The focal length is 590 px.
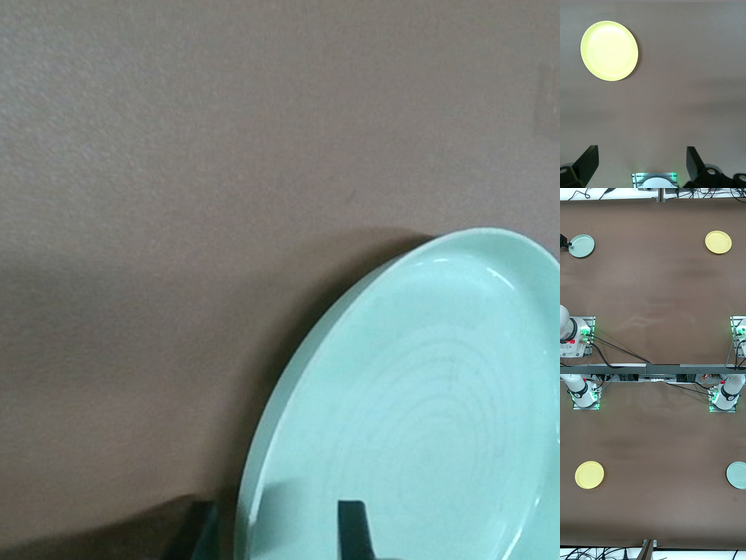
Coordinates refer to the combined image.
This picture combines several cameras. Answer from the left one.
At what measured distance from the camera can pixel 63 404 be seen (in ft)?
0.44

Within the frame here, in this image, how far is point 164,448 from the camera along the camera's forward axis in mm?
149

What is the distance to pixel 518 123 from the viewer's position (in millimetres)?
222

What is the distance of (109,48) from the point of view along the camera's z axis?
13.2 cm

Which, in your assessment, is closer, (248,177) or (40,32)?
(40,32)

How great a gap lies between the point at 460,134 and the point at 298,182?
0.238 ft

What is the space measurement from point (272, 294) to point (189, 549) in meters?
0.07

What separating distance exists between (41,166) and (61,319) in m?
0.03

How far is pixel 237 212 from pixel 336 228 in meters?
0.03

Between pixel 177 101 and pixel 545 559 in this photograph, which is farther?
pixel 545 559

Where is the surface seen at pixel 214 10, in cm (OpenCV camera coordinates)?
(-1.5, -6.4, 14.5)

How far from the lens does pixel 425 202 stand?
0.20 m

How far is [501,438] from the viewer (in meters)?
0.23

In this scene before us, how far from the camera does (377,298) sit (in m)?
0.18

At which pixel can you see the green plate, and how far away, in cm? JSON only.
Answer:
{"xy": [431, 445], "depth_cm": 20.4}

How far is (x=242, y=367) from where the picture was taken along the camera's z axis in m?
0.16

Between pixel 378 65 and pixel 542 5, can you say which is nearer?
pixel 378 65

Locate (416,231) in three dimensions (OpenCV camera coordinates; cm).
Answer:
(4.6, -1.6, 19.5)
